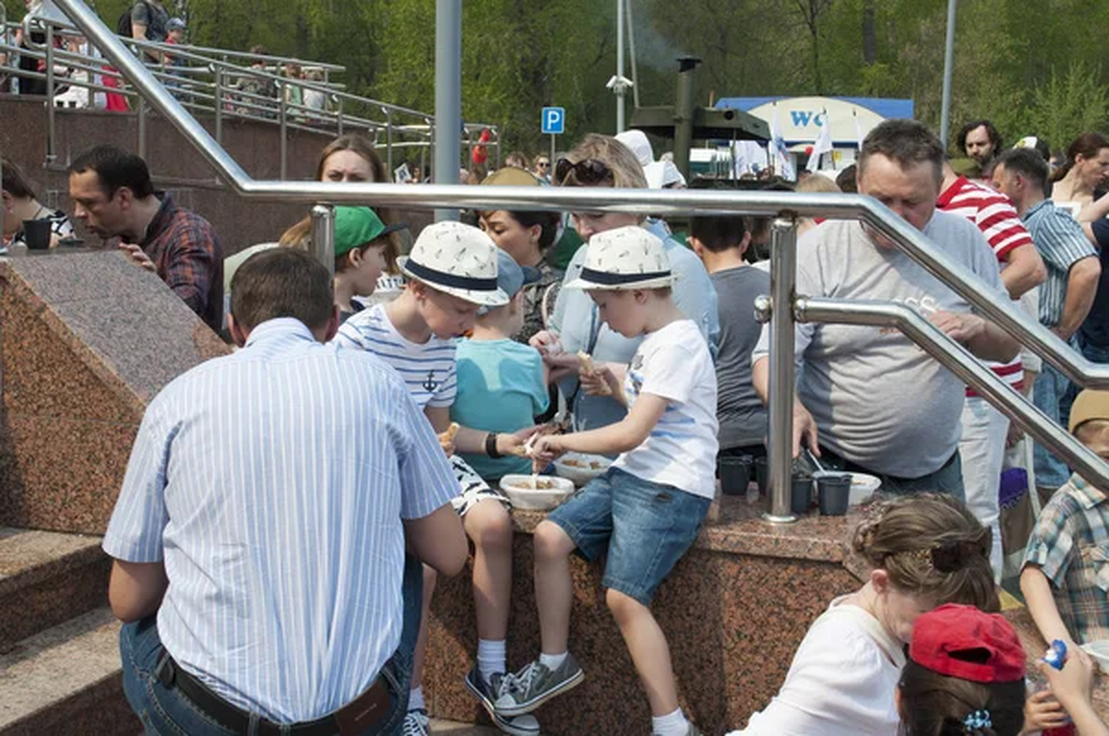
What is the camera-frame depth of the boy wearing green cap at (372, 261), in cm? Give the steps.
Edge pixels: (347, 206), (343, 322)
True size parallel to the image plane ≈ 40.2 cm
Apparent size = √((347 − 343)² + (322 − 206)²) = 116 px
Focal length ≈ 1400 px
Distance = focal length × true size ÷ apparent size = 1400 × 40.2 ÷ 116 = 485.2 cm
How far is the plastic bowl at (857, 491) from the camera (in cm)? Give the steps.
Edge pixels: (814, 477), (880, 480)
True size parallel to the image plane ≈ 19.3 cm
Apparent size = √((880 − 814)² + (480 − 477)²) = 66 px
Distance = focal length × true size ÷ apparent size = 1400 × 19.3 ÷ 66 = 409.4 cm
